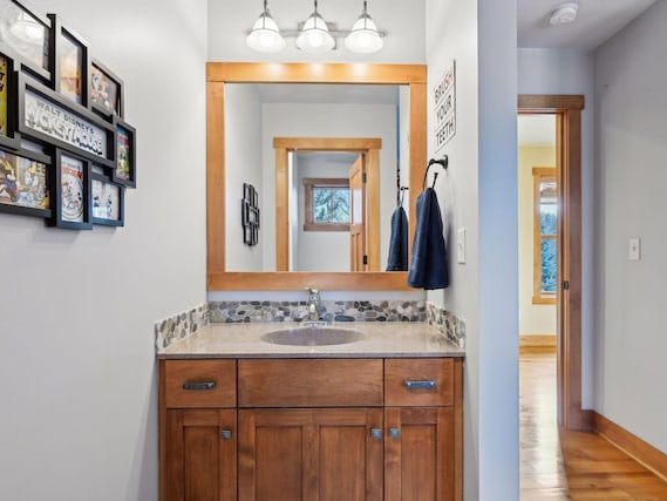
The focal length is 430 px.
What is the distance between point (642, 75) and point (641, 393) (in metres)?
1.68

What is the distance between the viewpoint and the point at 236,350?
1.53 metres

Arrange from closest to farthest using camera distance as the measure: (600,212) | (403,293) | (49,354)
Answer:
(49,354), (403,293), (600,212)

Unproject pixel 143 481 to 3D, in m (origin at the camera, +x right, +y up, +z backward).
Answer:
(-0.61, -0.75, -1.37)

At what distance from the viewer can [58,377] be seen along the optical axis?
0.94 m

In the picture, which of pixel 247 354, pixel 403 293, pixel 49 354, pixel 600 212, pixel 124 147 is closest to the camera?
pixel 49 354

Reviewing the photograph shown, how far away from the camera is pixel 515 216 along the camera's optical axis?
1.38m

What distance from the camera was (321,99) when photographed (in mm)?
2096

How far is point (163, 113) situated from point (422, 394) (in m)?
1.38

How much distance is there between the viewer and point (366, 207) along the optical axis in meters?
2.14

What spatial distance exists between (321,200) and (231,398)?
3.47 feet

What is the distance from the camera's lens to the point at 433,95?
1945 mm

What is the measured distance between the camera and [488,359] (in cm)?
137

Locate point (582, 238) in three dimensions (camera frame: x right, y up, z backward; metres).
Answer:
(1.54, 0.07, -2.63)

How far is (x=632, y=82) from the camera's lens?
2.32 metres

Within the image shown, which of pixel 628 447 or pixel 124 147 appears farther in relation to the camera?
pixel 628 447

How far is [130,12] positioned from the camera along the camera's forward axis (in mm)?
1281

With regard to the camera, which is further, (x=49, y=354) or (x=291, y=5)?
(x=291, y=5)

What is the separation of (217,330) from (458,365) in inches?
41.1

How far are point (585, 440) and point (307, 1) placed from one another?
9.45ft

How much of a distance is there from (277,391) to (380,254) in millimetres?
885

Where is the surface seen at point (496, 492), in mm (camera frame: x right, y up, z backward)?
(526, -779, -1370)

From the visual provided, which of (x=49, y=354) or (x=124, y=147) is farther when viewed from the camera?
(x=124, y=147)
